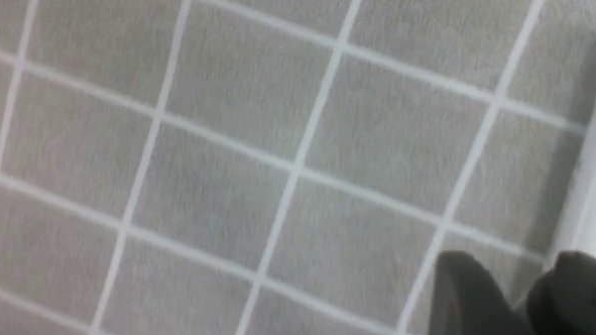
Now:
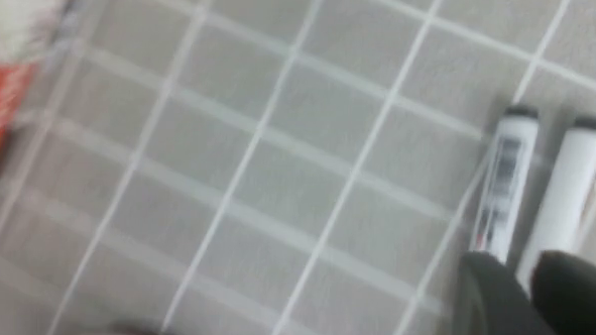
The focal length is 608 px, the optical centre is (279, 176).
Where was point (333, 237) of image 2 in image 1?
[276, 267]
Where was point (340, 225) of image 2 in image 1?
[284, 250]
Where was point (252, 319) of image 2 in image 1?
out of view
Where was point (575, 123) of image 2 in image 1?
out of view
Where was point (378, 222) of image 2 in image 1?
[336, 241]
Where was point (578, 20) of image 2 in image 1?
out of view
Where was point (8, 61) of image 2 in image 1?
out of view
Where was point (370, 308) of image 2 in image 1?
out of view
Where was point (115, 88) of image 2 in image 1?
out of view
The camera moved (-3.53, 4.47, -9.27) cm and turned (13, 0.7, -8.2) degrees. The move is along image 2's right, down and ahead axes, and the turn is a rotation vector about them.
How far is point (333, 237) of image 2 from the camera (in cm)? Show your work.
Match in image 1: (276, 267)
Lens distortion: small
Without the rotation = (276, 267) rotated by (-13, -0.7, 8.2) degrees = (244, 413)
Disparity in y = 413 - 237 = 176 px
Pixels from centre = 413 - 176 = 237 px
Depth = (focal length * move down - pixels from centre * move ahead) / disparity = (608 * 4.47 - 237 * (-9.27)) / 176 = (2717.76 - (-2196.99)) / 176 = 4914.75 / 176 = 27.9 cm
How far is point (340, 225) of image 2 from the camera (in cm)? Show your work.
Match in image 1: (284, 250)
Lens distortion: small
Without the rotation = (284, 250) rotated by (-13, -0.7, 8.2) degrees = (255, 395)
Disparity in y = 395 - 225 = 170 px
Pixels from centre = 395 - 176 = 219 px
Depth = (focal length * move down - pixels from centre * move ahead) / disparity = (608 * 4.47 - 219 * (-9.27)) / 170 = (2717.76 - (-2030.13)) / 170 = 4747.89 / 170 = 27.9 cm
